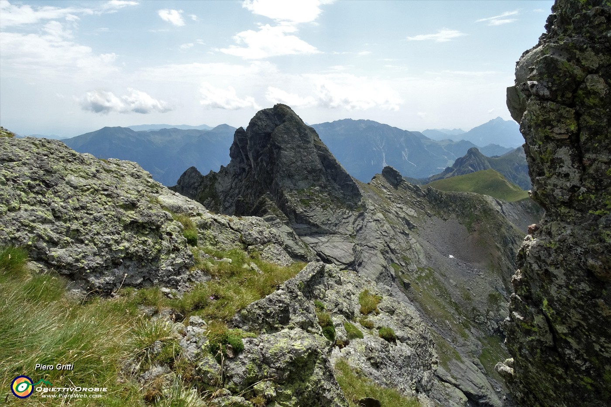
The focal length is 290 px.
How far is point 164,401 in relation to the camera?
6.75m

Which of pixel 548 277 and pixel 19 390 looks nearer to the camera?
pixel 19 390

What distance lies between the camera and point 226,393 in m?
7.97

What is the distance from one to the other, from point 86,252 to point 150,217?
3.38 metres

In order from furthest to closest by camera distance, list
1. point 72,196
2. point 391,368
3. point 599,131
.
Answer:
1. point 391,368
2. point 72,196
3. point 599,131

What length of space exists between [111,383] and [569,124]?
16514mm

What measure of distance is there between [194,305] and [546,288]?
14.0 metres

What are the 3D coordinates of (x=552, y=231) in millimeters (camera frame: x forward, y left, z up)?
(11672, -9780, -1107)

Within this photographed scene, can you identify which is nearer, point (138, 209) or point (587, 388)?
point (587, 388)

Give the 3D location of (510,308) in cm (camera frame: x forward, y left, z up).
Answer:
(1355, -944, -484)

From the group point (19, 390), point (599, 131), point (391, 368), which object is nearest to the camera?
point (19, 390)

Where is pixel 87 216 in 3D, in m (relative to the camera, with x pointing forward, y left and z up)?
(12.51, 9.24, -0.54)

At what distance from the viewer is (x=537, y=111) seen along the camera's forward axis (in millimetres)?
11703

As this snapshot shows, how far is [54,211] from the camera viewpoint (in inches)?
464

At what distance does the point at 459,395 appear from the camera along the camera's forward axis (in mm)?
28656

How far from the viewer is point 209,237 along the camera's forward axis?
1805 cm

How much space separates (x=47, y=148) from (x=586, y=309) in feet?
77.2

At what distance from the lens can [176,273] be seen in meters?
13.7

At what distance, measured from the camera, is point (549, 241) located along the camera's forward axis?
11633mm

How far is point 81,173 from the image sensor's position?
1430 centimetres

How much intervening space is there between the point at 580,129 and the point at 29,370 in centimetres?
1730

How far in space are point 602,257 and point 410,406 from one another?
9.73m
